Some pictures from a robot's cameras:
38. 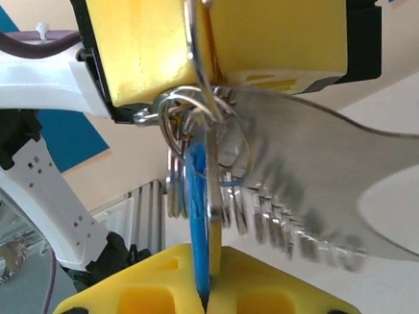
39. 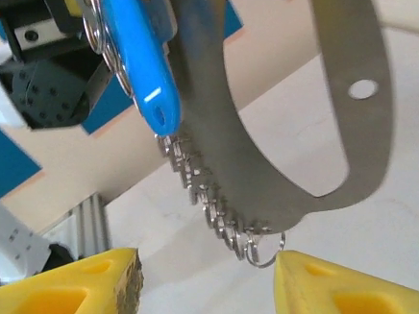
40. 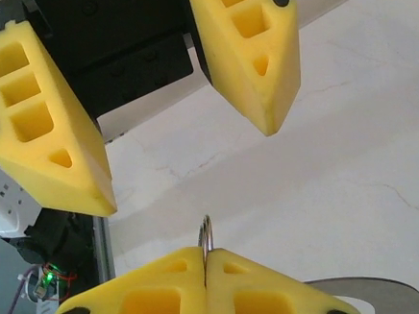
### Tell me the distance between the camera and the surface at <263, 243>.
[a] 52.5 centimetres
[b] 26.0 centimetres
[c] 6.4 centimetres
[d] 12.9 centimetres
[a] 52.5 centimetres

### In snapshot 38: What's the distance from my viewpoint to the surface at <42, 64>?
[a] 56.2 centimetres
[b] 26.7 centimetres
[b] 26.7 centimetres

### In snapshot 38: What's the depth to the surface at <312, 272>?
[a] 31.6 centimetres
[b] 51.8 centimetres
[b] 51.8 centimetres

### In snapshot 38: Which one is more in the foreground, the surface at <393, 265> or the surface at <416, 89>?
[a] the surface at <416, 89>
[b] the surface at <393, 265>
[b] the surface at <393, 265>

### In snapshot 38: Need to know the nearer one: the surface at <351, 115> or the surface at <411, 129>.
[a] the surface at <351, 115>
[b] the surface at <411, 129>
[b] the surface at <411, 129>

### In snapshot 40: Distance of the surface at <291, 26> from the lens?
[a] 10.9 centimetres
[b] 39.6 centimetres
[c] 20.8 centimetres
[a] 10.9 centimetres

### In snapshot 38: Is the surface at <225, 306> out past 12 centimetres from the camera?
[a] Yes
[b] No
[b] No

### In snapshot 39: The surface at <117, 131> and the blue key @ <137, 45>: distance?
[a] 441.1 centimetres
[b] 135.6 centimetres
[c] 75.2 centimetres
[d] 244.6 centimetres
[c] 75.2 centimetres

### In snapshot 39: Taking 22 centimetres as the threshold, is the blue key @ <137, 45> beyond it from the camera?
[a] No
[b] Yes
[a] No

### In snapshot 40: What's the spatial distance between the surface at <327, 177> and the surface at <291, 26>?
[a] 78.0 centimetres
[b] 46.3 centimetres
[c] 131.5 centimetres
[b] 46.3 centimetres

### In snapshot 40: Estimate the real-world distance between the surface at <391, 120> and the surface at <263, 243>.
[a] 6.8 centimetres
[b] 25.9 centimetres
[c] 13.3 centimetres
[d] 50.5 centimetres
[b] 25.9 centimetres

